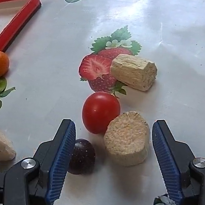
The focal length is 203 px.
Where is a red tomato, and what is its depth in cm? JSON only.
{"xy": [100, 113], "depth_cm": 15.0}
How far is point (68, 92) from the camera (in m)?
0.201
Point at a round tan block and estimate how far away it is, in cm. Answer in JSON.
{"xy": [127, 138], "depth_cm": 13.0}
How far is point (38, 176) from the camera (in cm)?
7.4
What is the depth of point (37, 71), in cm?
23.1
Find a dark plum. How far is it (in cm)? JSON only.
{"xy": [81, 155], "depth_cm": 13.5}
